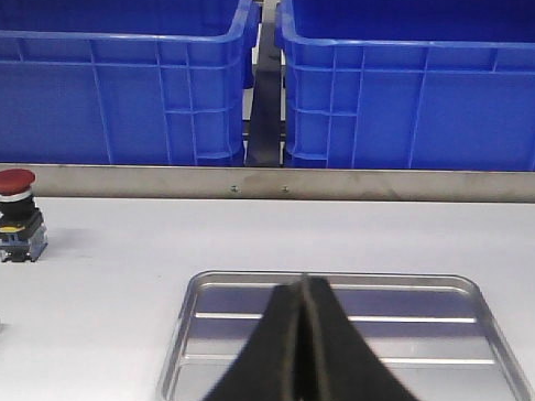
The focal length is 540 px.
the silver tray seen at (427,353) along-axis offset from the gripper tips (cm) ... 21.1
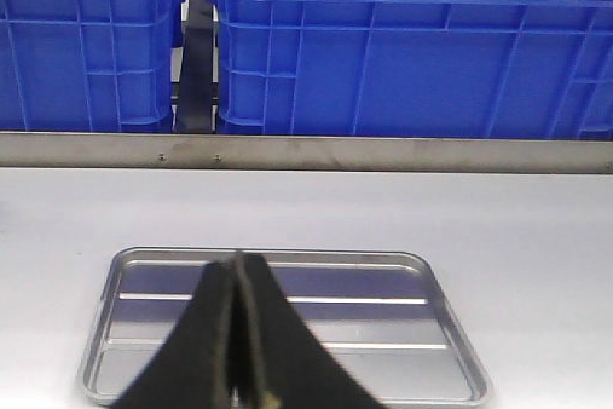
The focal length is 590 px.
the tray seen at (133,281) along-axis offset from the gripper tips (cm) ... 26.7
